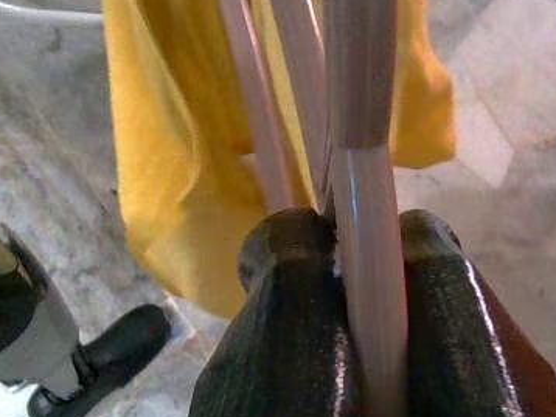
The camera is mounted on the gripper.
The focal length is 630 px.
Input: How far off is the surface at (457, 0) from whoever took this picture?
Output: about 1.001 m
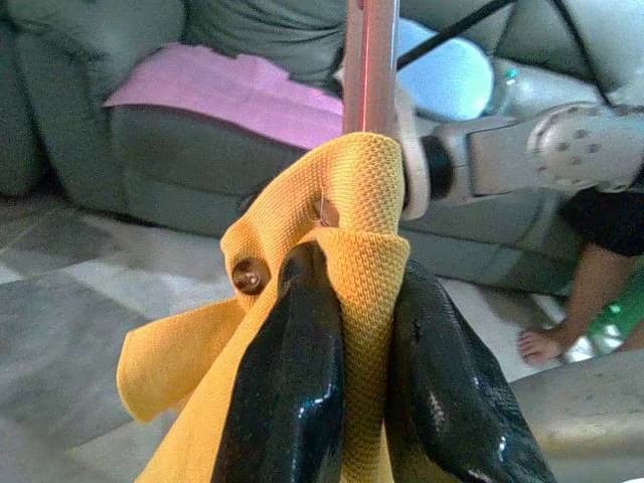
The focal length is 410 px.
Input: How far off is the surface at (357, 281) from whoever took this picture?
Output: about 0.070 m
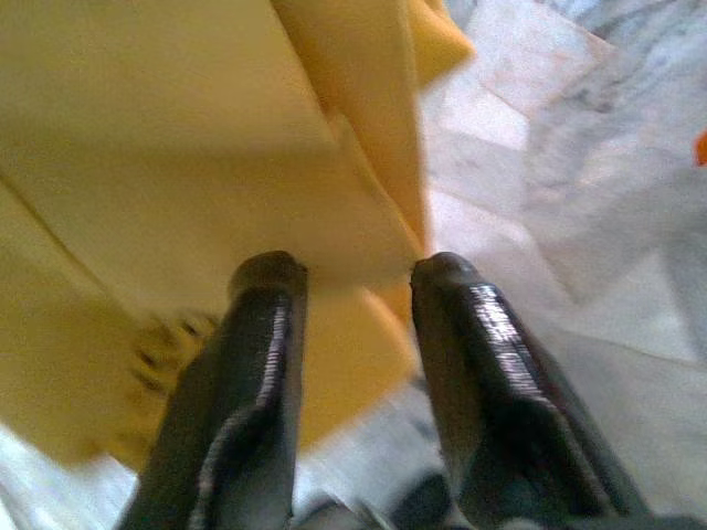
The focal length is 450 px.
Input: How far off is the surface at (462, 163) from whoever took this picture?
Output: about 0.810 m
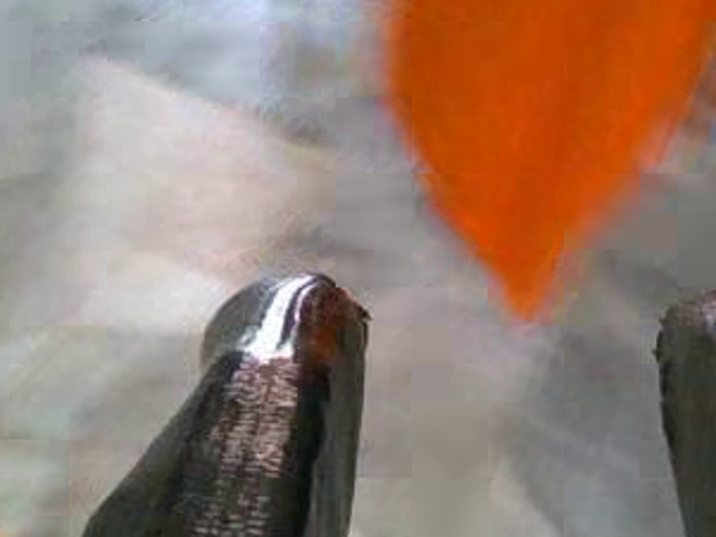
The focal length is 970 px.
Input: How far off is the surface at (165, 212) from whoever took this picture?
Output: about 1.009 m
